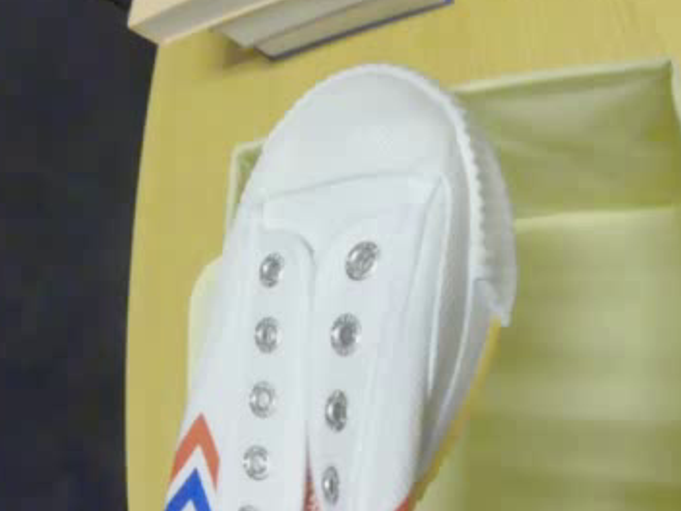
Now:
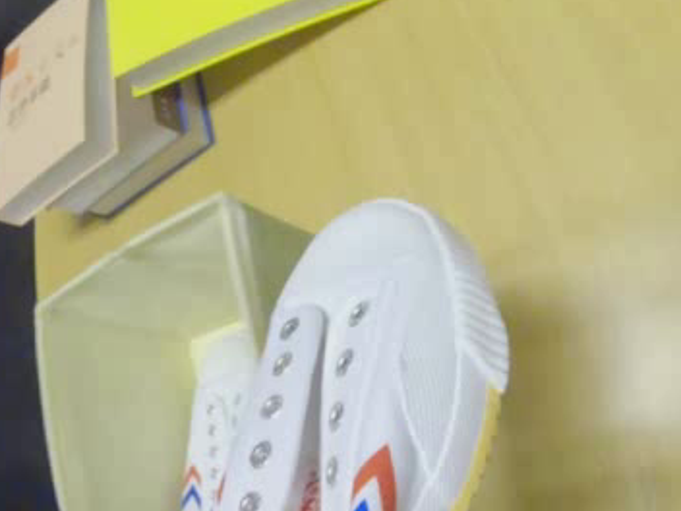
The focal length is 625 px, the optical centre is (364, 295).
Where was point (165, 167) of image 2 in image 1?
[375, 16]
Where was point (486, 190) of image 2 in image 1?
out of view
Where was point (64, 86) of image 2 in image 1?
out of view
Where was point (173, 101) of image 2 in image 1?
out of view
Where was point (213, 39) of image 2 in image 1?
out of view
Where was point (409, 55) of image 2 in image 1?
out of view
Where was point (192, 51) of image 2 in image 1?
out of view
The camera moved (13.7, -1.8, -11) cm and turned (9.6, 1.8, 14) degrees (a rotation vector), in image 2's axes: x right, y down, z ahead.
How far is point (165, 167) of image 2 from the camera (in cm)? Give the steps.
Same point in image 1: (375, 16)
Lens distortion: too large to triangulate
Depth by eye ≈ 55.8 cm
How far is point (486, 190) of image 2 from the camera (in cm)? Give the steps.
Same point in image 1: out of view, so can't triangulate
Depth by eye ≈ 41.0 cm
